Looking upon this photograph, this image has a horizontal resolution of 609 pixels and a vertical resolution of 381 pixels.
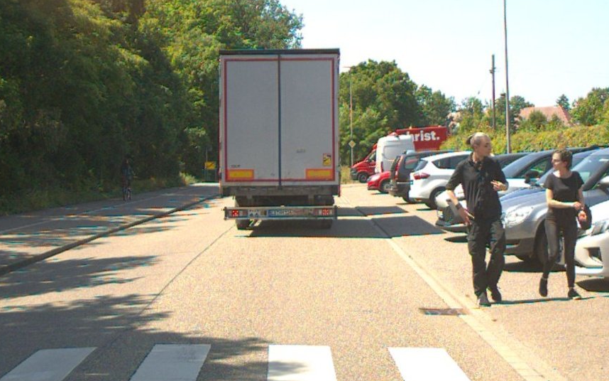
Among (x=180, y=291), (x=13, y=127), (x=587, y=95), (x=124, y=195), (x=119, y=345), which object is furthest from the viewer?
(x=124, y=195)

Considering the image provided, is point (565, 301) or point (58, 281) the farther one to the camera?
point (58, 281)

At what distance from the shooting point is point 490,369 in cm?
894

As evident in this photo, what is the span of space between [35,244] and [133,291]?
9.96 m

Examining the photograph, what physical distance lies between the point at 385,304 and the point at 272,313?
1.39 m

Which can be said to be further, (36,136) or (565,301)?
(36,136)

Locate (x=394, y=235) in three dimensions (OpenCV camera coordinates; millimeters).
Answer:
(1883, 899, 23952)

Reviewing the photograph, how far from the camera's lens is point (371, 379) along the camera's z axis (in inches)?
330

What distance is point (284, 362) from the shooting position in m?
9.04

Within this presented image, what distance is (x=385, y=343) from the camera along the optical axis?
10143 millimetres

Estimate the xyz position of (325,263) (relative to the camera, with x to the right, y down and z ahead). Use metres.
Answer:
(0.33, 1.09, 18.01)

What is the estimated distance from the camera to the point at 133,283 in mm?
15351

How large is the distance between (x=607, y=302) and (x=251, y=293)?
13.7ft

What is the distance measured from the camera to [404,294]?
550 inches

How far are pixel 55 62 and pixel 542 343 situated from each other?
33025 mm

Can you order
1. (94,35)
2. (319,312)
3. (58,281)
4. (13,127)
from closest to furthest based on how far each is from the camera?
1. (319,312)
2. (58,281)
3. (13,127)
4. (94,35)

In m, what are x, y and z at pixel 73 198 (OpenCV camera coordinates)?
(-9.43, 0.31, 46.79)

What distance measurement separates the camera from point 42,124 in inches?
1691

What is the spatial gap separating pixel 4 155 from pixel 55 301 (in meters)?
30.3

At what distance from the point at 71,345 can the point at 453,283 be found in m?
6.30

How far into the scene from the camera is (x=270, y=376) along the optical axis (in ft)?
27.7

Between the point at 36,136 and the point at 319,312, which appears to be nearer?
the point at 319,312

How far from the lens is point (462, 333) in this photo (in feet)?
35.4
